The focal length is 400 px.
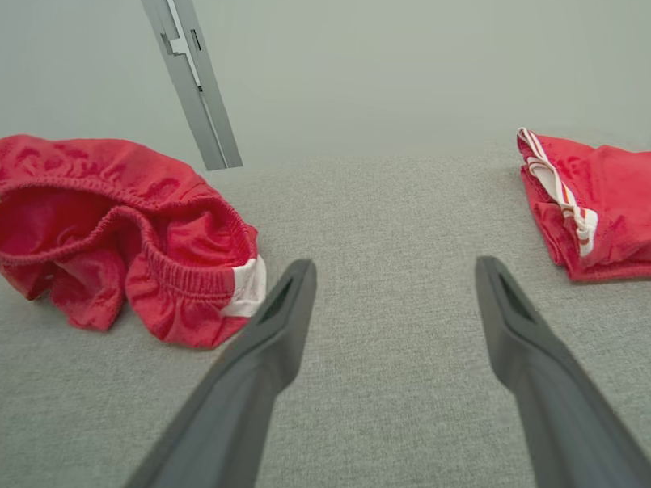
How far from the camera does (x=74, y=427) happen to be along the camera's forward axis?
222 millimetres

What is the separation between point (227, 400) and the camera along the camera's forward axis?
7.0cm

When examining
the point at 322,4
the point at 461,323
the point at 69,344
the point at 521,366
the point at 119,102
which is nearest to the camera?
the point at 521,366

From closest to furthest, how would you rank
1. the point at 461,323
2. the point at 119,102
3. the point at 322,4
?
the point at 461,323, the point at 322,4, the point at 119,102

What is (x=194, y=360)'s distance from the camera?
24.0cm

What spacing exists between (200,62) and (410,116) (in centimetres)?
40.4

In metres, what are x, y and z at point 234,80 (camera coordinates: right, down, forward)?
(-0.167, -0.302, 0.757)

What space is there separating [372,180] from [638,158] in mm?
235

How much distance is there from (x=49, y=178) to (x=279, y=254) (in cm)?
14.6

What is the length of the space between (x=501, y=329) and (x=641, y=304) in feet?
0.661

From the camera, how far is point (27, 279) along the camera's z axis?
27.8 cm

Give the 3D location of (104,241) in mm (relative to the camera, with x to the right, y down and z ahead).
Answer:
(-137, -1, 267)

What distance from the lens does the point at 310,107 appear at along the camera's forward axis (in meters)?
0.782

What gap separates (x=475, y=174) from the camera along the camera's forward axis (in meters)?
0.370

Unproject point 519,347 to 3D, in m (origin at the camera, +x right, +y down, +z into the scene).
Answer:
(0.038, 0.021, 0.075)

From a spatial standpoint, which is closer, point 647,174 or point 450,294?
point 450,294

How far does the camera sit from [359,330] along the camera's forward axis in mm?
235

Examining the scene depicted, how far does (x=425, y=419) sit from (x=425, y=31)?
0.718 m

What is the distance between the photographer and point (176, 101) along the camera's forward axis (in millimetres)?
777

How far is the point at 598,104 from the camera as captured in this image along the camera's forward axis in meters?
0.778

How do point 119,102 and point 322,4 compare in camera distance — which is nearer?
point 322,4

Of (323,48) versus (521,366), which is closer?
(521,366)

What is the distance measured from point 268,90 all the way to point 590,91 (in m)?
0.661
